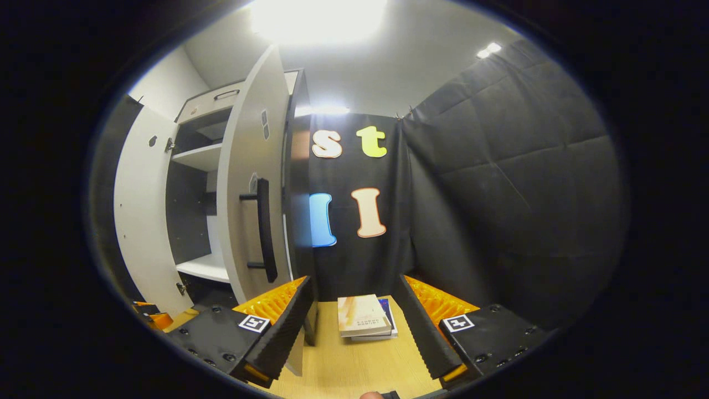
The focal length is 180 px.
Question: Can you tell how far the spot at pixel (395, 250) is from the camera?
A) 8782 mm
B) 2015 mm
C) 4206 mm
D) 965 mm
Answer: D

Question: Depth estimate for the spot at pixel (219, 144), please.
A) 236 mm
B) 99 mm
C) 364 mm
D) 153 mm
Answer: C

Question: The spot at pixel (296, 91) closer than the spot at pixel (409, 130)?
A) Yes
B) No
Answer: A

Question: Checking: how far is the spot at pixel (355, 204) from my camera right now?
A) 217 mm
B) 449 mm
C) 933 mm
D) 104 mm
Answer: C

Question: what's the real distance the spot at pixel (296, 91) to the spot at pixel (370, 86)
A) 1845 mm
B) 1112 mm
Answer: B

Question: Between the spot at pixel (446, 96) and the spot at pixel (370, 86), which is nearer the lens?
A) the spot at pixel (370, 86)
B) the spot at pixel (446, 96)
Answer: B

